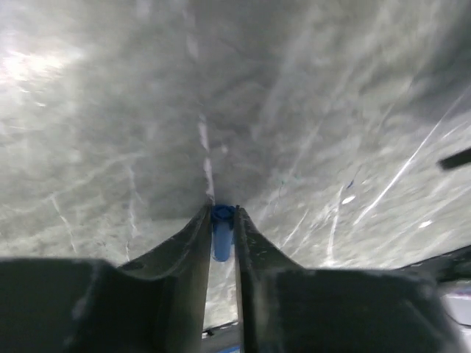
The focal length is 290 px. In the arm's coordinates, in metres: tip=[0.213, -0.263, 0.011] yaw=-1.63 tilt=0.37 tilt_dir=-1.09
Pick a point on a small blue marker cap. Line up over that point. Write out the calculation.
Small blue marker cap: at (221, 212)
Spot straight below the gripper: (223, 212)
Gap right in the picture ≈ -0.001 m
Gap up in the picture ≈ 0.002 m
Picture right, in the arm's axes = (cos(yaw), sin(yaw)) = (cos(-1.63), sin(-1.63)) = (-0.059, -0.998)
Picture up, in the arm's axes = (-sin(yaw), cos(yaw)) = (0.998, -0.059)
Move = gap right × picture right + gap up × picture up = -0.001 × (-0.059, -0.998) + 0.002 × (0.998, -0.059) = (0.002, 0.001) m
New position = tip + move = (0.213, -0.263) + (0.002, 0.001) = (0.215, -0.262) m
Length of the move = √(0.002² + 0.001²) = 0.002 m
Lined up before moving (within 0.02 m)? 0.002 < 0.02, so yes
